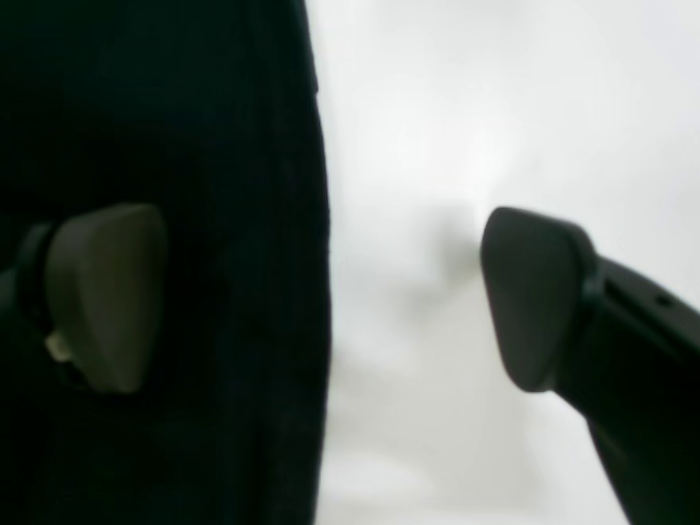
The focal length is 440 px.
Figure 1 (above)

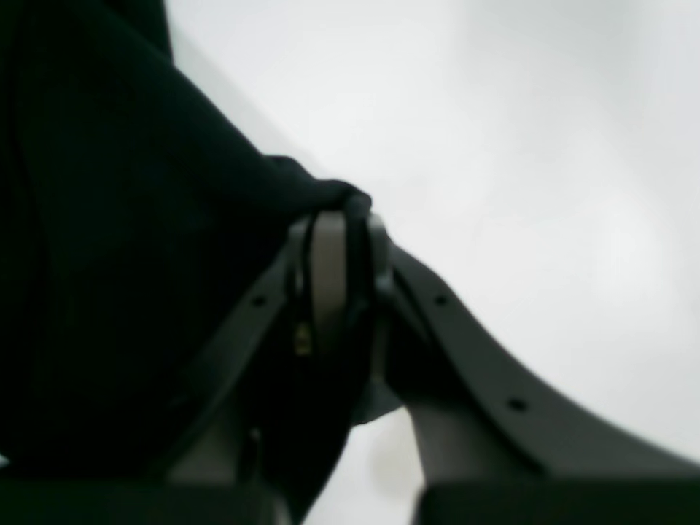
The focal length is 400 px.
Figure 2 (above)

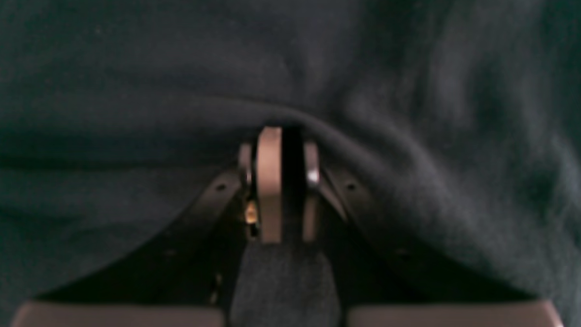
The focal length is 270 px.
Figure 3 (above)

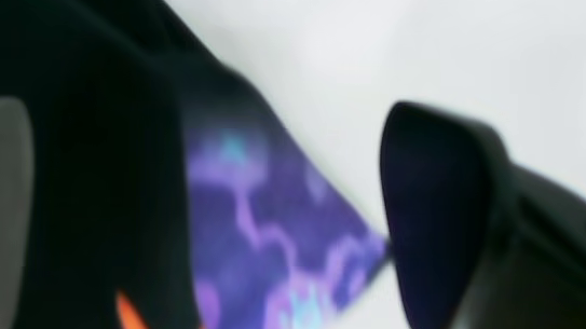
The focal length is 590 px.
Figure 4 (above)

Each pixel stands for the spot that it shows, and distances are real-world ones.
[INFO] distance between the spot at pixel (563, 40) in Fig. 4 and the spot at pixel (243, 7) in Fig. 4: 122 millimetres.
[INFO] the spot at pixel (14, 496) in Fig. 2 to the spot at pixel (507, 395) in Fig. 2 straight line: 60 millimetres.
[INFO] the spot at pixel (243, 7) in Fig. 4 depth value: 229 millimetres.
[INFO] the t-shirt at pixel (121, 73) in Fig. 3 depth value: 133 millimetres.
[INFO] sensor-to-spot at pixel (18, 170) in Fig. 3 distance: 133 millimetres.
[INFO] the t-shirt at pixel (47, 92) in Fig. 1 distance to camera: 100 millimetres.
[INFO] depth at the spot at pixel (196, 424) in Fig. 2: 55 millimetres.
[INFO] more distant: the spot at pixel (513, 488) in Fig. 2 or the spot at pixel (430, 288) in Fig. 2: The spot at pixel (430, 288) in Fig. 2.
